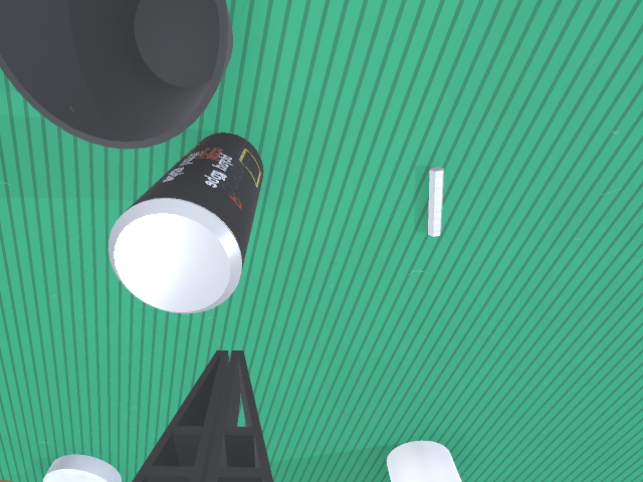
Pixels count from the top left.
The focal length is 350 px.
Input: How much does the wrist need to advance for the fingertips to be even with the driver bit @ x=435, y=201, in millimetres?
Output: Estimated 161 millimetres.
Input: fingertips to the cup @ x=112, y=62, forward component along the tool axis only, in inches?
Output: 5.3 inches more.
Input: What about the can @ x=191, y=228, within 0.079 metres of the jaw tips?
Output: yes
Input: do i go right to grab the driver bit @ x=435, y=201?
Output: yes
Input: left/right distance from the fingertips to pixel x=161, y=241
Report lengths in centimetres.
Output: Should be 3.0 centimetres left.
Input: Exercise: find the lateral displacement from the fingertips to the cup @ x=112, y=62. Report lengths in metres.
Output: Roughly 0.078 metres left for the cup @ x=112, y=62.
